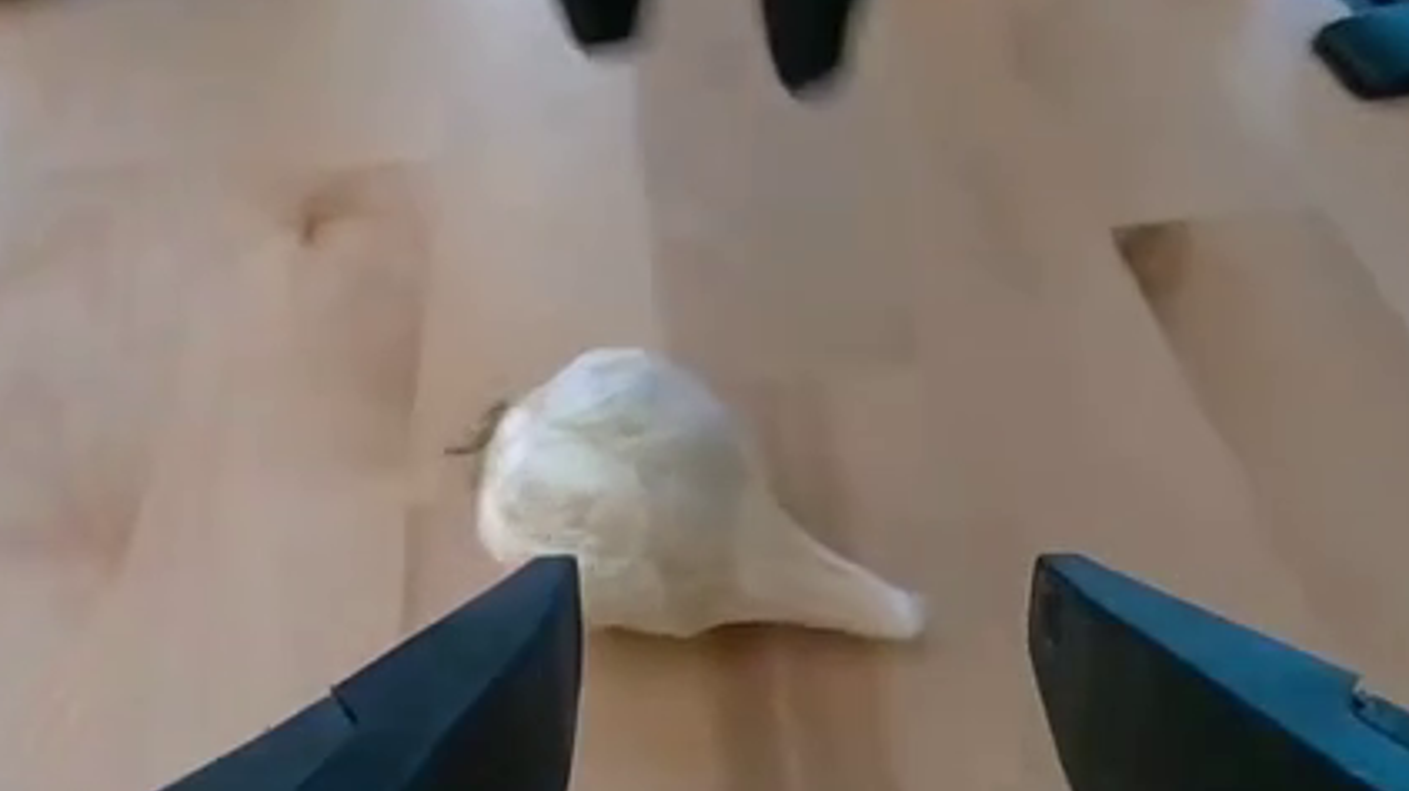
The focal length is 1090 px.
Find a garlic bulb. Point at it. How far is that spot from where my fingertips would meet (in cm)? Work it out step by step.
Where the fingertips would meet: pixel (807, 623), depth: about 11.0 cm
Garlic bulb: pixel (629, 502), depth: about 14.6 cm
Ahead = object depth - fingertip depth = 14.6 - 11.0 = 3.6 cm
Right of the fingertips: about -2.0 cm
Down from the fingertips: about -1.0 cm
Total distance = sqrt(ahead^2 + right^2 + down^2) = sqrt(3.6^2 + (-2.0)^2 + (-1.0)^2) = 4.2 cm
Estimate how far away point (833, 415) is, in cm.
19.3
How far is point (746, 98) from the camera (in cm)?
25.7
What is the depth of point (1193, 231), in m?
0.222
